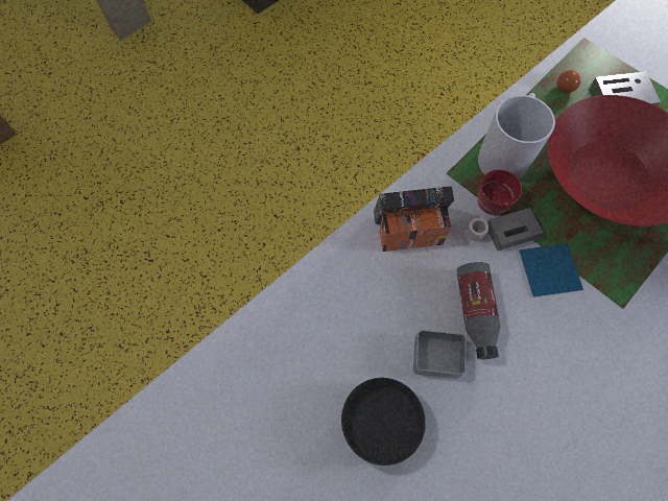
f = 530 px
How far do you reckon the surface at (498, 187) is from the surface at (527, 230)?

94 mm.

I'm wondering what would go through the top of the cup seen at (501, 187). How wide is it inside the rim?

62 mm.

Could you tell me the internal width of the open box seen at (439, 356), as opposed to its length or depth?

55 mm.

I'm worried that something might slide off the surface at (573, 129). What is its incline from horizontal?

46°.

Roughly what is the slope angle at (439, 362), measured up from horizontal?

0°.

